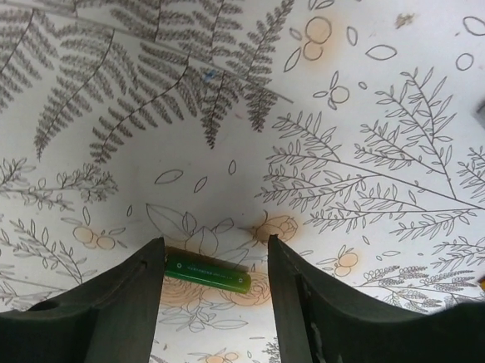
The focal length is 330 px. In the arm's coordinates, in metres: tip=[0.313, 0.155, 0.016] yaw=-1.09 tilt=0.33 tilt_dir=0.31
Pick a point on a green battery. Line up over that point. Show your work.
Green battery: pixel (188, 266)
Where the gripper would land: (215, 238)
Error right in the image: about -0.013 m
Error up in the image: about -0.012 m
Image right, in the arm's axes = (cos(yaw), sin(yaw)) = (cos(-1.09), sin(-1.09)) = (0.462, -0.887)
Image up, in the arm's axes = (-sin(yaw), cos(yaw)) = (0.887, 0.462)
Move = error right * image right + error up * image up = -0.013 * (0.462, -0.887) + (-0.012) * (0.887, 0.462) = (-0.017, 0.006) m
Target = tip + move = (0.313, 0.155) + (-0.017, 0.006) = (0.296, 0.161) m
Length of the move = sqrt((-0.017)^2 + 0.006^2) = 0.018 m
Lined up before moving (within 0.02 m)? 0.018 < 0.02, so yes
